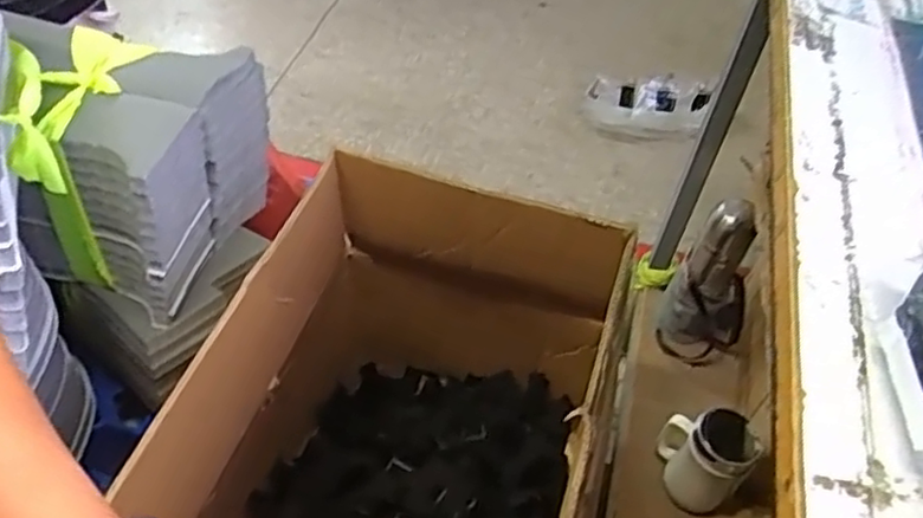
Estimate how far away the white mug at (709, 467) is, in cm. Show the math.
Edge pixels: (709, 409), (709, 513)
Physical size ~ 12.6 cm
Size in the image = 513 - 409 = 104 px
Focal length ~ 760 px
Distance from the camera = focal length * physical size / size in the image = 760 * 12.6 / 104 = 92.1 cm
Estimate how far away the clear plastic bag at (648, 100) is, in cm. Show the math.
Edge pixels: (583, 103), (709, 105)
Physical size ~ 27.5 cm
Size in the image = sqrt((709 - 583)**2 + (105 - 103)**2) = 126 px
Distance from the camera = focal length * physical size / size in the image = 760 * 27.5 / 126 = 165.9 cm
